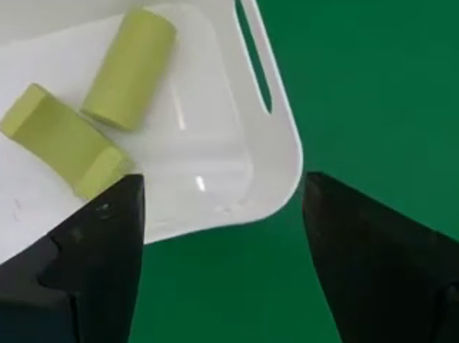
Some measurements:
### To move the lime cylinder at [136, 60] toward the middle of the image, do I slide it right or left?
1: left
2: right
2

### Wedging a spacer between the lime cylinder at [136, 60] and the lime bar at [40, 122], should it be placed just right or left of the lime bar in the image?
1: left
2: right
2

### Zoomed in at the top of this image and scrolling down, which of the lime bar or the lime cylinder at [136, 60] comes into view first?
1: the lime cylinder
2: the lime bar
1

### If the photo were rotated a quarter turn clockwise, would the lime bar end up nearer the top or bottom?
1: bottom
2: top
2

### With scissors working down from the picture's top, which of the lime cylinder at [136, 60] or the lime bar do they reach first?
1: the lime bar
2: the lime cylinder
2

